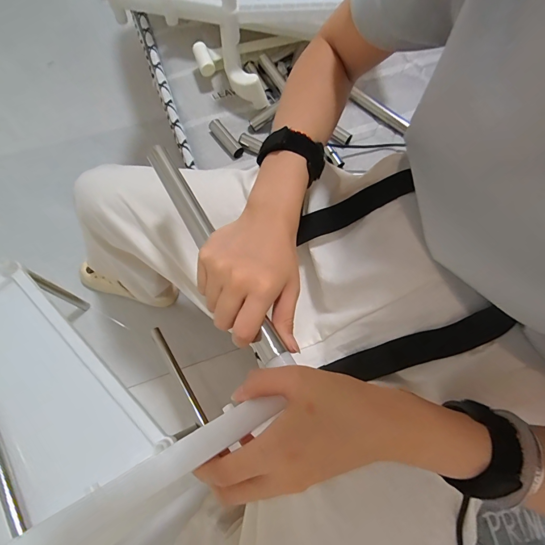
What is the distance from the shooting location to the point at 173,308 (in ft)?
3.024

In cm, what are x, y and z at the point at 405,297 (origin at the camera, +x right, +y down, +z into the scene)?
(12.5, 2.4, 31.9)

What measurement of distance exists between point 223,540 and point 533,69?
0.595 metres

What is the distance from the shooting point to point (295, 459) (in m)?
0.196

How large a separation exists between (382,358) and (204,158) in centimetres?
42.3

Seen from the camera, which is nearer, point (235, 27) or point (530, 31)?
point (530, 31)

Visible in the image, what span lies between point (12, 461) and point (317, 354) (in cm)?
51.5

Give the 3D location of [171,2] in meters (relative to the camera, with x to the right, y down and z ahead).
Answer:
(-0.169, -0.452, 0.566)

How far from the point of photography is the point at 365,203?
363 millimetres

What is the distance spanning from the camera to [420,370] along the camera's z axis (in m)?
0.331

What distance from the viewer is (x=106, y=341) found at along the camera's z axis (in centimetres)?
83.7

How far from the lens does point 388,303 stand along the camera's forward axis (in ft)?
1.085

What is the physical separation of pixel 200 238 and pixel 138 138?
0.941 metres

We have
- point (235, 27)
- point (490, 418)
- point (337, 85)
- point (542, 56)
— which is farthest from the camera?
point (235, 27)

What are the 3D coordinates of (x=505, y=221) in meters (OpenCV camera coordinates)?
(0.156, -0.034, 0.226)

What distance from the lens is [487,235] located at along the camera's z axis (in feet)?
0.788

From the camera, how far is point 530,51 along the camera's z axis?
17.4cm

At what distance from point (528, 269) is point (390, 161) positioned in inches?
8.54

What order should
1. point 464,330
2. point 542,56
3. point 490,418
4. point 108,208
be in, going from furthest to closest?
point 108,208 > point 464,330 > point 490,418 > point 542,56

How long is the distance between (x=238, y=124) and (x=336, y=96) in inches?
11.96

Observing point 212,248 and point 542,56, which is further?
point 212,248

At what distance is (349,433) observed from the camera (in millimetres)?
203

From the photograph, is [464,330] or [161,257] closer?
[464,330]
